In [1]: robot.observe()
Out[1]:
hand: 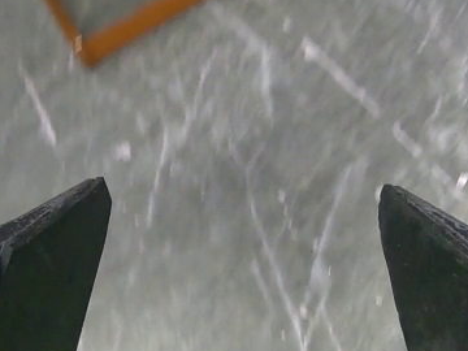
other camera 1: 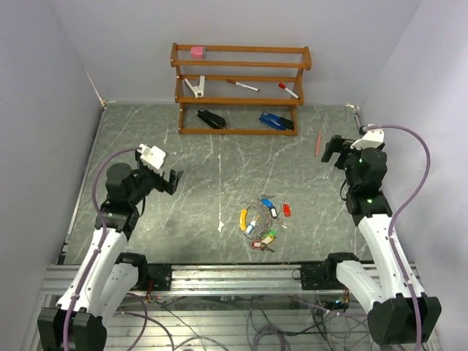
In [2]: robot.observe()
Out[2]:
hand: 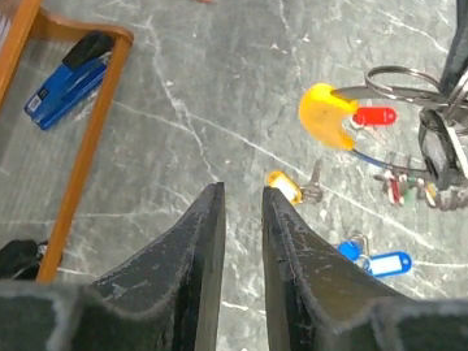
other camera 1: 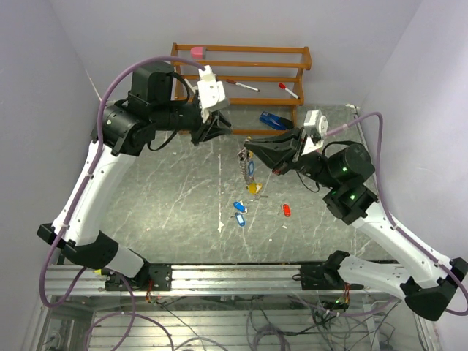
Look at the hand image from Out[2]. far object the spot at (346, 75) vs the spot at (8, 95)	spot at (8, 95)
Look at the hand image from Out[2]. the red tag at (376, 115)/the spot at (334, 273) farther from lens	red tag at (376, 115)
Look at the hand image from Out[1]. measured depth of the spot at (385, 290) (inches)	13.2
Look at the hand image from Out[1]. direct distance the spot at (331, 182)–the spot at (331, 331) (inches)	4.1
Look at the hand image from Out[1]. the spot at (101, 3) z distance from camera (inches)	19.6
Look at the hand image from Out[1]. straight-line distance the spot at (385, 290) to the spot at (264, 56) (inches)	8.5
